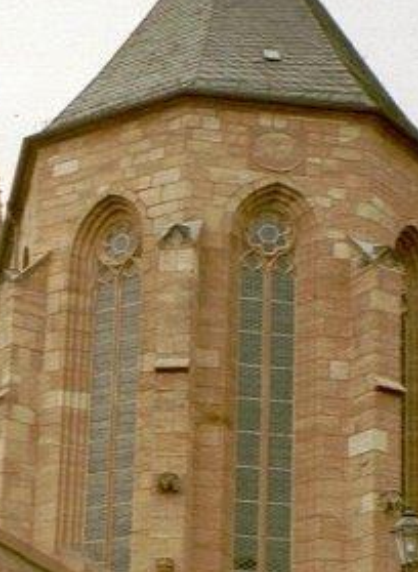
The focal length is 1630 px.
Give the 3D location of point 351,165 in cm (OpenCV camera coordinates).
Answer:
(187, -159, 2155)

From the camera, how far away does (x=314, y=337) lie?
2071cm

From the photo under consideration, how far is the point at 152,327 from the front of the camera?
20903 millimetres

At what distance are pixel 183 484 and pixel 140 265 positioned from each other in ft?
10.6

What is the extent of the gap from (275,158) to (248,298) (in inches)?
74.5

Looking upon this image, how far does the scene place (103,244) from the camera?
22033 mm

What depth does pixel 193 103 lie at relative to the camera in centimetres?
2152

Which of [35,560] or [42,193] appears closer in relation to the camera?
[35,560]

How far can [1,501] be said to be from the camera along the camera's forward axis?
20.9 meters

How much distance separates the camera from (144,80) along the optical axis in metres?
22.6

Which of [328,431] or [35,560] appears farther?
[328,431]

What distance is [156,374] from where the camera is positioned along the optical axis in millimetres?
20136

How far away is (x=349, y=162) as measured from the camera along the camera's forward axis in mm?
21562

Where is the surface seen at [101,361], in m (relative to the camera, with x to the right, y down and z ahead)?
(-1.42, 1.00, 21.56)

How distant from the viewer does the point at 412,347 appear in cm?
2233

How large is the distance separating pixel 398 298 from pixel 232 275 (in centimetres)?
214

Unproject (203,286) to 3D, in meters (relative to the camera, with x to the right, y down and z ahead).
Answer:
(-0.07, 0.00, 20.80)

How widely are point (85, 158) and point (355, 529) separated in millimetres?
6423

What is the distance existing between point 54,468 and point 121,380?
1428 millimetres

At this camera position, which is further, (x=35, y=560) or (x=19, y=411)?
(x=19, y=411)

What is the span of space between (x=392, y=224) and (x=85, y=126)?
4401 millimetres
